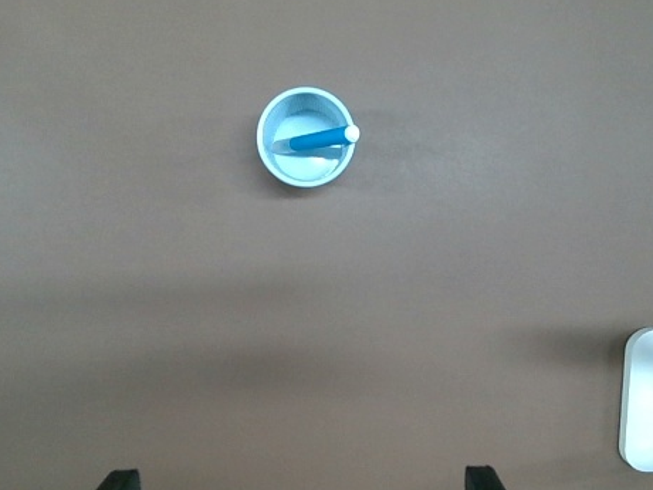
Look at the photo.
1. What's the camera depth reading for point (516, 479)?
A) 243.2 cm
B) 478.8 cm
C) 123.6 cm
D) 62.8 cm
D)
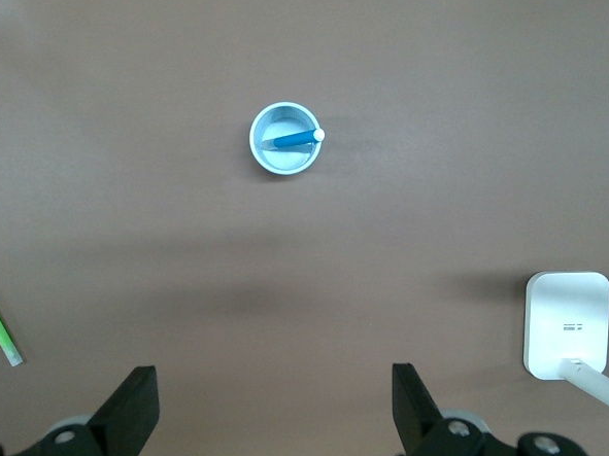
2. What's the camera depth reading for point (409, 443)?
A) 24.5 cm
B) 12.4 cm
B)
